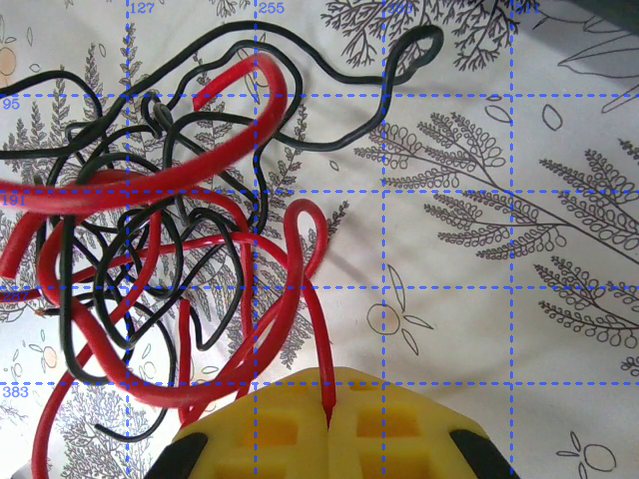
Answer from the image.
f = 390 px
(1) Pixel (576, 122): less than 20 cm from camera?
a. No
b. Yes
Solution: b
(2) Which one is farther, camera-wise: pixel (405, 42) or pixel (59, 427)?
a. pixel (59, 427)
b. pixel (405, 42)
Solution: a
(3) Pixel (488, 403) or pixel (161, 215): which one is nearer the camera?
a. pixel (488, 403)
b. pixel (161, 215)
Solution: a
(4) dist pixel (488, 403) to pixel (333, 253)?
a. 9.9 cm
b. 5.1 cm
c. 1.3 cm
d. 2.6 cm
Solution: b
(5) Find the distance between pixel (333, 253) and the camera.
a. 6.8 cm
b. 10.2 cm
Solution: b
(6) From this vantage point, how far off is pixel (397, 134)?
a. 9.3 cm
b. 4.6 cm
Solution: a
